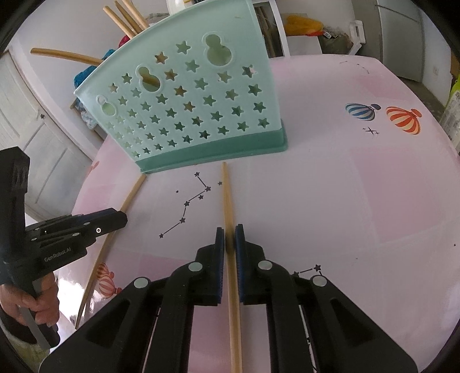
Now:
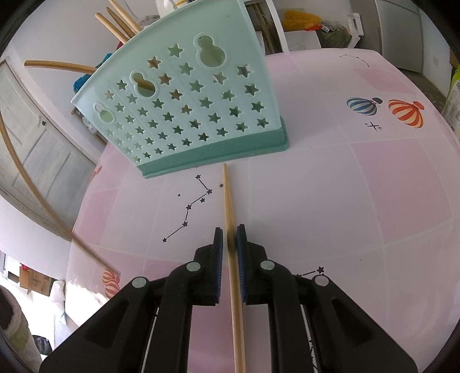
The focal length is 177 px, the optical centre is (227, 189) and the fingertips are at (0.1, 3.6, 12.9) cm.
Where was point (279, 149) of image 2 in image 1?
[278, 150]
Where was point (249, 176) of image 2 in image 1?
[248, 175]
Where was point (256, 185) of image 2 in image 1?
[256, 184]
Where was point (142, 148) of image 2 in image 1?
[142, 143]
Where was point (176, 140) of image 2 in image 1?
[177, 136]
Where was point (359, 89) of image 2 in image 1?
[358, 95]
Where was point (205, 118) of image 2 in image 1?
[207, 116]
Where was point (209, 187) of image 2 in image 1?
[208, 185]
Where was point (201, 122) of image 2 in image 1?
[203, 120]
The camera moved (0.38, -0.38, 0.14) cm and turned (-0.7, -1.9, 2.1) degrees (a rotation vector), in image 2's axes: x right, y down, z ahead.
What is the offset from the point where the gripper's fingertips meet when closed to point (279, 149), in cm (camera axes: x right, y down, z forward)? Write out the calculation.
Match in image 1: (278, 150)
Lens distortion: small
Without the rotation = (278, 150) rotated by (0.7, 1.9, -2.1) degrees = (283, 145)
Parallax in x = 283 - 279 = 4 px, too small to triangulate
Estimated depth ≈ 15.4 cm
Right of the camera ≈ 4.7 cm
Down from the camera ≈ -3.7 cm
Offset = (right, down, depth) - fingertips = (4.7, -3.7, 15.4) - (0.1, 3.6, 12.9) = (4.6, -7.3, 2.5) cm
If I closed now, would that point be between the fingertips? no
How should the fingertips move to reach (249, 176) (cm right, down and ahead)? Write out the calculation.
Match in image 1: (248, 175)
Lens distortion: small
Without the rotation = (248, 175) rotated by (0.7, 1.9, -2.1) degrees = (253, 172)
Parallax in x = 253 - 249 = 4 px, too small to triangulate
Estimated depth ≈ 15.4 cm
Right of the camera = (x - centre x) · depth / focal length = (249 - 227) · 15.4 / 177 = 1.9 cm
Down from the camera = (y - centre y) · depth / focal length = (176 - 189) · 15.4 / 177 = -1.1 cm
Offset = (right, down, depth) - fingertips = (1.9, -1.1, 15.4) - (0.1, 3.6, 12.9) = (1.8, -4.7, 2.5) cm
If I closed now, would that point be between the fingertips? no
